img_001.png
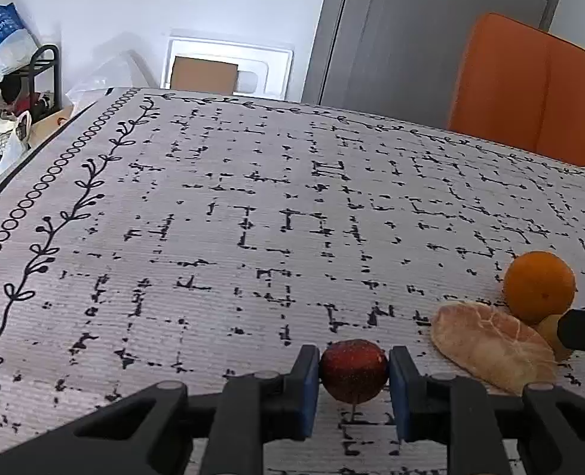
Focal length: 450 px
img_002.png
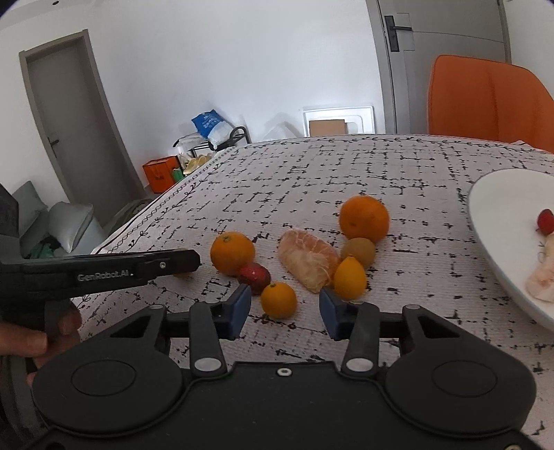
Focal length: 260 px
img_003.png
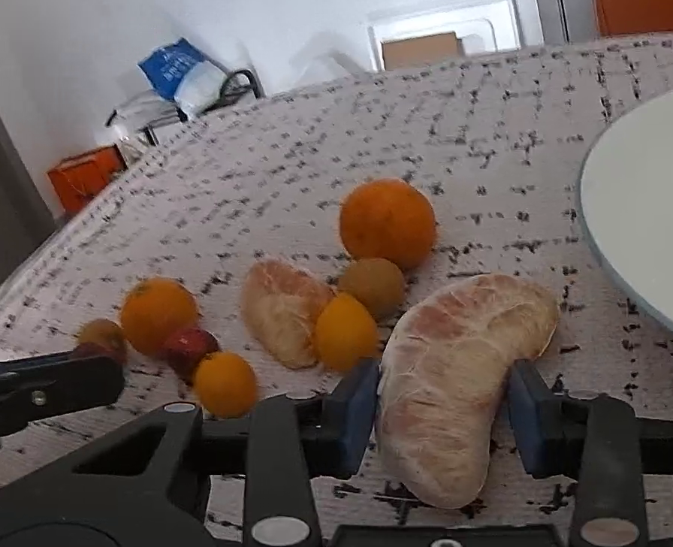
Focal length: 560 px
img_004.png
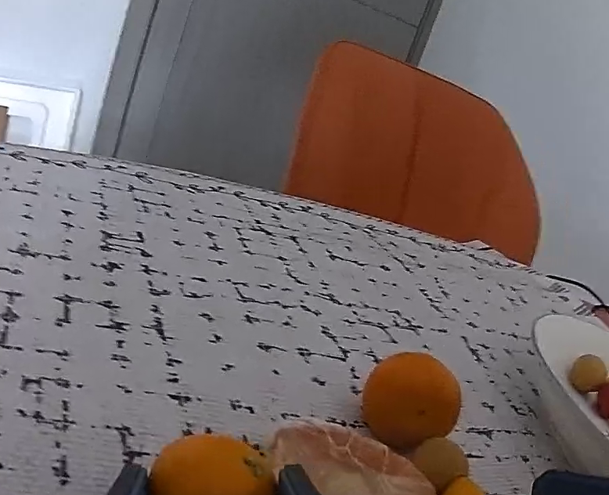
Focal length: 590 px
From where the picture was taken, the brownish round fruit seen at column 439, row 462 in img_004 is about 21.0 cm away.
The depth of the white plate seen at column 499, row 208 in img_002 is 17.7 cm.
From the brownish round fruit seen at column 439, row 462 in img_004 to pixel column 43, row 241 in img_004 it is 22.0 cm.
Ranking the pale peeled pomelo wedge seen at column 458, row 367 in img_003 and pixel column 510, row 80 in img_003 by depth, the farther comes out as pixel column 510, row 80 in img_003.
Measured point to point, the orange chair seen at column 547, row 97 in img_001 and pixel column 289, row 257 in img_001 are 73.7 cm apart.
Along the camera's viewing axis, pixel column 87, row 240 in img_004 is 30.2 cm out.
